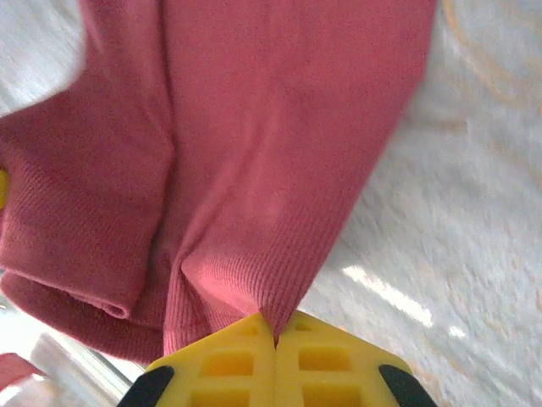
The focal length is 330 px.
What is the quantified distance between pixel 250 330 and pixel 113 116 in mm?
161

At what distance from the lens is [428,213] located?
0.481 ft

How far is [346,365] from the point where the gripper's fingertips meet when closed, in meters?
0.029

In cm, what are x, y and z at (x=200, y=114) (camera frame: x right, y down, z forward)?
(-3.9, -4.9, 18.1)

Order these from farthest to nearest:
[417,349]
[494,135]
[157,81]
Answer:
[157,81] > [417,349] > [494,135]

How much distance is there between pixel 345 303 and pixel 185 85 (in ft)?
0.480

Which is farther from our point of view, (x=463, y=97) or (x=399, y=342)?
(x=399, y=342)

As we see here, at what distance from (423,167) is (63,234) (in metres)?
0.164

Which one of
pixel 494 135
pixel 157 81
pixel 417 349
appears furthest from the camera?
pixel 157 81

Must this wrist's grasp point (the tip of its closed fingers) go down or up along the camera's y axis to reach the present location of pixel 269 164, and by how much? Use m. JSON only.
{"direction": "up", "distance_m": 0.054}

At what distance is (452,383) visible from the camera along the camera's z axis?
158mm

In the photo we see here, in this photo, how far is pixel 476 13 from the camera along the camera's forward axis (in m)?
0.125

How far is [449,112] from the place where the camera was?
0.443ft

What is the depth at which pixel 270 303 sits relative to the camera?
0.090m

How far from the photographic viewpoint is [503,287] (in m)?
0.140

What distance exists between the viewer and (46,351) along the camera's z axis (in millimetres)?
302

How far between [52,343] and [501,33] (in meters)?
0.382

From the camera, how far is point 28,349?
31.6 centimetres

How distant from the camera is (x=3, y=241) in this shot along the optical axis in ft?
0.451

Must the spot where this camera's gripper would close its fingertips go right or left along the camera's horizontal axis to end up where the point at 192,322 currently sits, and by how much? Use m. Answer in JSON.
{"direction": "left", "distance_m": 0.038}

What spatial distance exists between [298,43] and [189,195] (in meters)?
0.099

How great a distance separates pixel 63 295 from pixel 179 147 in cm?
9.7

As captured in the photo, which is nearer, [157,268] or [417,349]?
[417,349]

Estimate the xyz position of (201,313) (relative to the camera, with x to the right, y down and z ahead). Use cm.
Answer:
(-3.3, 5.2, 15.6)

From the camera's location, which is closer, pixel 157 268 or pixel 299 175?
pixel 299 175

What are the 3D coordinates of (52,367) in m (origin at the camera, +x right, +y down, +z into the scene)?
(-0.204, 0.152, 0.304)

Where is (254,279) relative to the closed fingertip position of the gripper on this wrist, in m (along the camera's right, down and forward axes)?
(-0.006, -0.013, 0.004)
